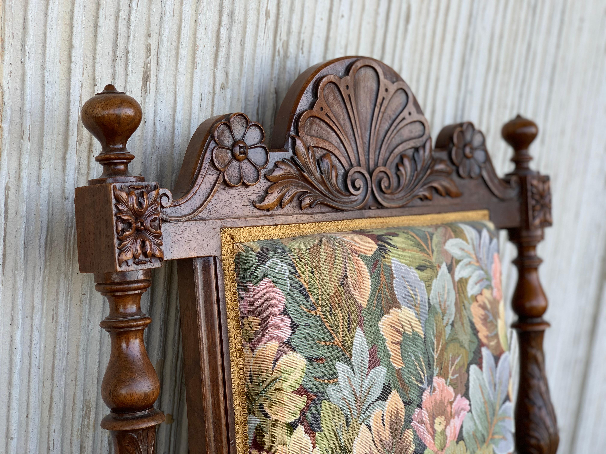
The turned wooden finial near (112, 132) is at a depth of 0.652 m.
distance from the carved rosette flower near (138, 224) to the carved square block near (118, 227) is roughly 0.016 m
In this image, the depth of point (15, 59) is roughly 0.684 m.
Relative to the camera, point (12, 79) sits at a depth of 0.684 m.
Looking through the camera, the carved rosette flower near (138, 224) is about 0.648 m away.
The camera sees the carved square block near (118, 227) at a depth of 0.640 m.
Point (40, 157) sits 0.701 m from the camera.
